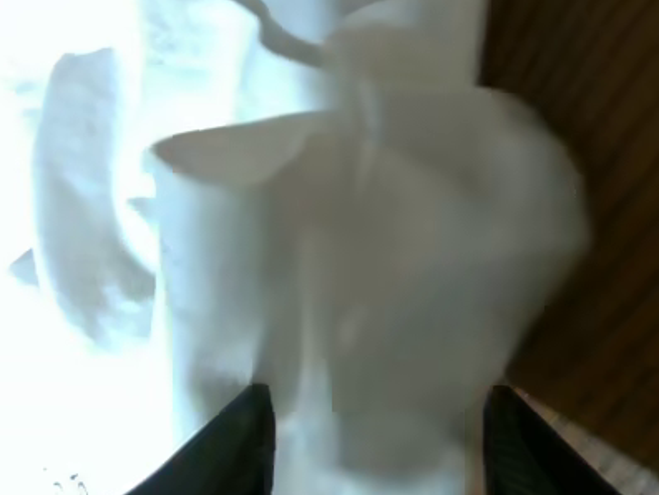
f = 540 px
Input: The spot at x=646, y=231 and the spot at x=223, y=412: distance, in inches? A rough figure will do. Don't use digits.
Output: Three inches.
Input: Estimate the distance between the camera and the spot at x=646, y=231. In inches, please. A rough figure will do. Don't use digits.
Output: Three inches.
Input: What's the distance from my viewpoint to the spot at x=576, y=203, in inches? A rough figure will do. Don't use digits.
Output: Three inches.
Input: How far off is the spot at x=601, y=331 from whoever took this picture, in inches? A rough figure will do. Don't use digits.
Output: Four inches.
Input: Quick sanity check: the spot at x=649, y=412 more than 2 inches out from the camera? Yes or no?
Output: Yes.
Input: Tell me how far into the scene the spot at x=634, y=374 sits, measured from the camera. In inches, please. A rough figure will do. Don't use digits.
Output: Three inches.
